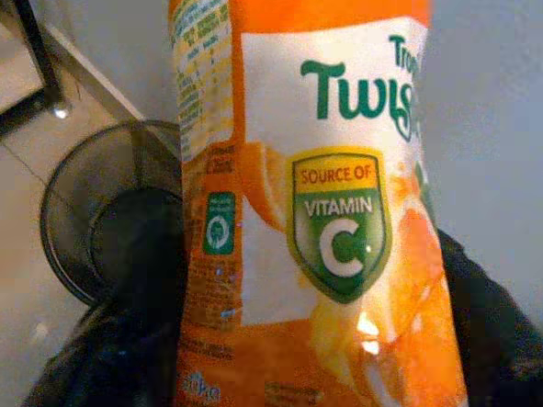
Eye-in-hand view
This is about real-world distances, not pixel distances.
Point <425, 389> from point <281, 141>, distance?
0.044 m
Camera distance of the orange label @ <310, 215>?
0.058 m
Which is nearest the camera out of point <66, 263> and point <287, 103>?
point <287, 103>
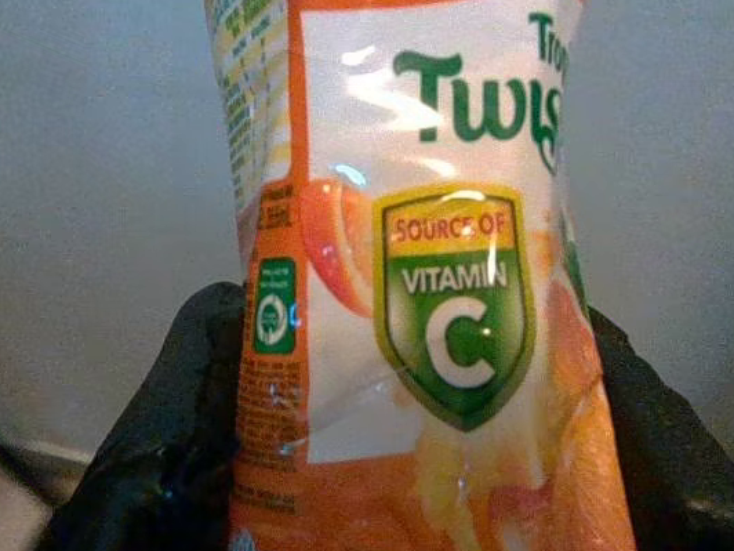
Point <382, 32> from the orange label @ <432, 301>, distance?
0.031 m
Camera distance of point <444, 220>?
0.062 m
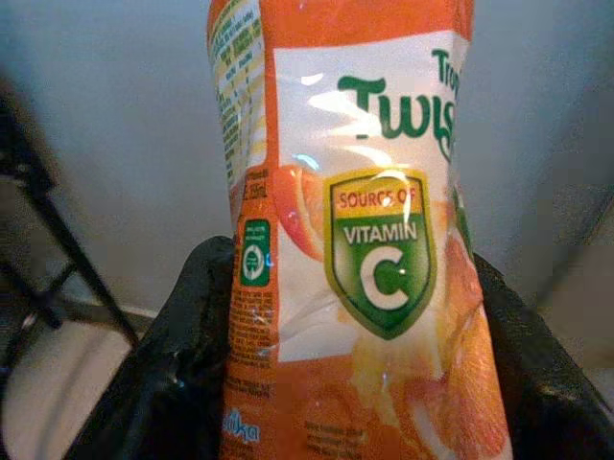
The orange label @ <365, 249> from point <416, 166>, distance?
0.016 m
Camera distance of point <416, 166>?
0.061 m
